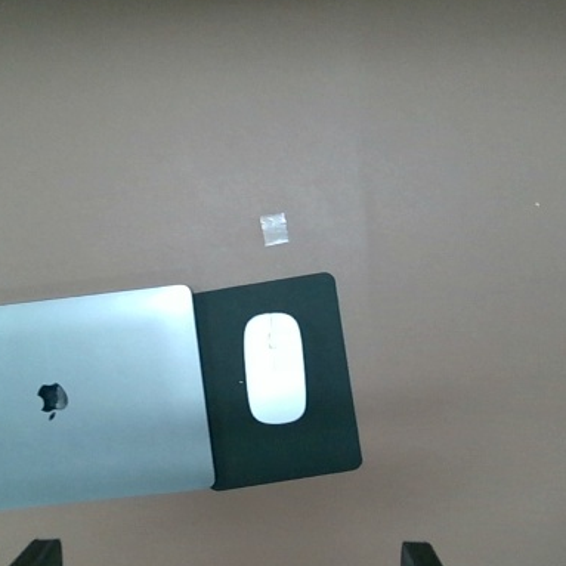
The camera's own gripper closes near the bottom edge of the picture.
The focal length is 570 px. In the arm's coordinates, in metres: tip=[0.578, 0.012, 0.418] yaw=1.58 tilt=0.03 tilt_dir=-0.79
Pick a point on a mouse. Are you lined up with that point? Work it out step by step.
Mouse: pixel (275, 380)
Going straight down, the gripper lands at: (268, 354)
Error right in the picture ≈ 0.007 m
Error up in the picture ≈ -0.027 m
Picture right, in the arm's axes = (cos(yaw), sin(yaw)) = (cos(1.58), sin(1.58)) = (-0.009, 1.000)
Picture up, in the arm's axes = (-sin(yaw), cos(yaw)) = (-1.000, -0.009)
Move = error right × picture right + error up × picture up = 0.007 × (-0.009, 1.000) + (-0.027) × (-1.000, -0.009) = (0.027, 0.007) m
New position = tip + move = (0.578, 0.012) + (0.027, 0.007) = (0.605, 0.019) m
Distance to move = √(0.027² + 0.007²) = 0.028 m
Lined up (within 0.02 m)? 0.028 ≥ 0.02, so no
